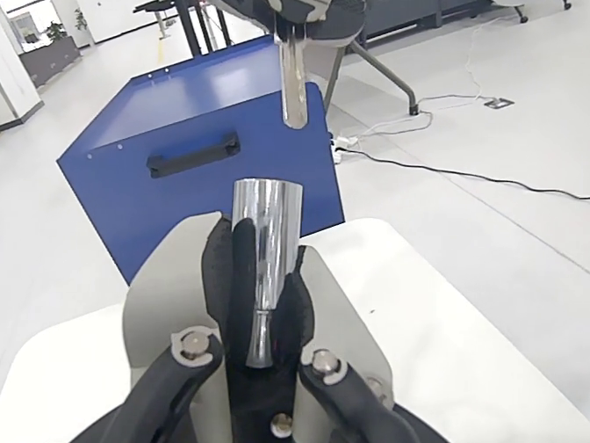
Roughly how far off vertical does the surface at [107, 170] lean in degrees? 5°
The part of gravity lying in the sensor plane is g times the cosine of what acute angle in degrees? 29°
